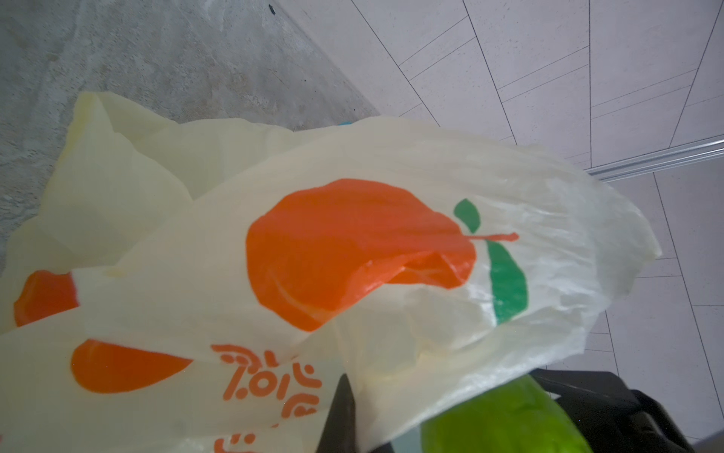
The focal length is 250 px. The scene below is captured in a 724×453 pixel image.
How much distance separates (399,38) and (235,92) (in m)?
0.291

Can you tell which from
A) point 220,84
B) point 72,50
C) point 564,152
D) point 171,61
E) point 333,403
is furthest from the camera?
point 564,152

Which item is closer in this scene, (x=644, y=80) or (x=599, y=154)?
(x=644, y=80)

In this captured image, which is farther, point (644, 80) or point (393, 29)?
point (644, 80)

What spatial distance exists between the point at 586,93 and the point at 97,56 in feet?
2.420

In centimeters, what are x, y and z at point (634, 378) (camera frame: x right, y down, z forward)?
(71.4, 33.5, 63.5)

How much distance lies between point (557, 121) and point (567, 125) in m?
0.032

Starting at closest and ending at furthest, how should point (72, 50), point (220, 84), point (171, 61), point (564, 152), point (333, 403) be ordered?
point (333, 403), point (72, 50), point (171, 61), point (220, 84), point (564, 152)

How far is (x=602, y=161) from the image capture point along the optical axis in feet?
2.244

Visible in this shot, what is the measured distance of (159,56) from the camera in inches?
9.04

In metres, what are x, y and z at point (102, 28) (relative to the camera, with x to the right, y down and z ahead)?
(-0.202, -0.156, 0.202)

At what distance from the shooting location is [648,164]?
66.4 centimetres

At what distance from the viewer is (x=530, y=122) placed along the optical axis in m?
0.568

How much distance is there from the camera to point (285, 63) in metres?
0.345

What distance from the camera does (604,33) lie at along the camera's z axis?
39.9 cm

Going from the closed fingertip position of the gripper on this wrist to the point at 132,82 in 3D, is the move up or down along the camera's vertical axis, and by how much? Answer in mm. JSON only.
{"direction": "up", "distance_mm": 173}

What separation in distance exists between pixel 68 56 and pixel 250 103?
0.143m

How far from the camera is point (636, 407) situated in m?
0.131

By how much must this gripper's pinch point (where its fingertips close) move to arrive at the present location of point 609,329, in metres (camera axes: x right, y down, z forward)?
(0.688, 0.183, 0.578)

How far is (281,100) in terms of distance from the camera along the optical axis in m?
0.330

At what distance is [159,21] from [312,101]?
0.185m

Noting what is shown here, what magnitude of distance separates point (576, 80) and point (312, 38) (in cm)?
49.2

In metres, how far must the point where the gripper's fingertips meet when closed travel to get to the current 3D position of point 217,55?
0.328

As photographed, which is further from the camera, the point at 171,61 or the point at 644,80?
the point at 644,80

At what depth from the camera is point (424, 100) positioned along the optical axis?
1.728 feet

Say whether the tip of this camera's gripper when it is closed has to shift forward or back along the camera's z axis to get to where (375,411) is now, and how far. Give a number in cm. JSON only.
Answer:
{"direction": "back", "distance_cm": 2.1}

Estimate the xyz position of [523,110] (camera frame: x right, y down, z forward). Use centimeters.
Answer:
(36.5, -25.0, 53.8)
